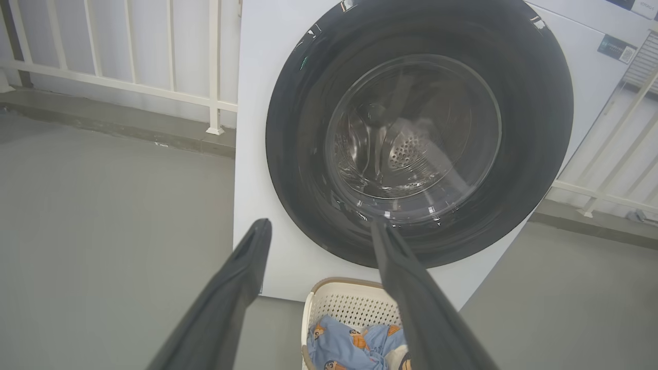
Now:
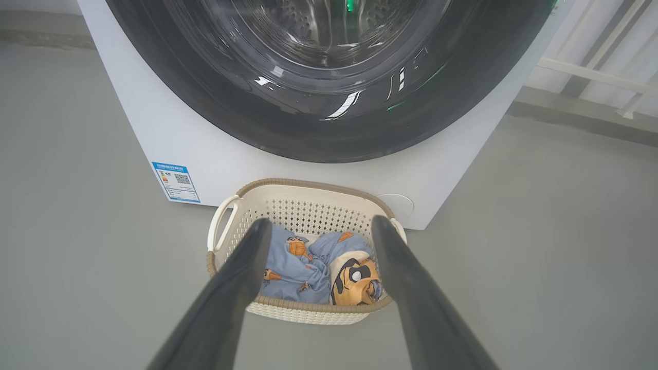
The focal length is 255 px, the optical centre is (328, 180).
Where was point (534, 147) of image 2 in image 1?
[518, 243]
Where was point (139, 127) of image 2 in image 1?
[241, 232]
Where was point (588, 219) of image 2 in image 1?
[573, 309]
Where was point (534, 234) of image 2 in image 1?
[534, 325]
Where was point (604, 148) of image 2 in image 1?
[572, 243]
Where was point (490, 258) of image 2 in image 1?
[505, 348]
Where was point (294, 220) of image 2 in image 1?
[344, 312]
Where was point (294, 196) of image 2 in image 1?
[349, 292]
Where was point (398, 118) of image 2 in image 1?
[445, 240]
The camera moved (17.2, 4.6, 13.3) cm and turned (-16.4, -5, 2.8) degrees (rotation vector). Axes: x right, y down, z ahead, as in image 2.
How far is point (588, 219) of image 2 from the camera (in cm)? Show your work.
In image 1: (573, 309)
Lens distortion: too large to triangulate
Depth: about 69.5 cm
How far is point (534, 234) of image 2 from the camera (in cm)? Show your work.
In image 1: (534, 325)
Lens distortion: too large to triangulate
Depth: about 62.6 cm
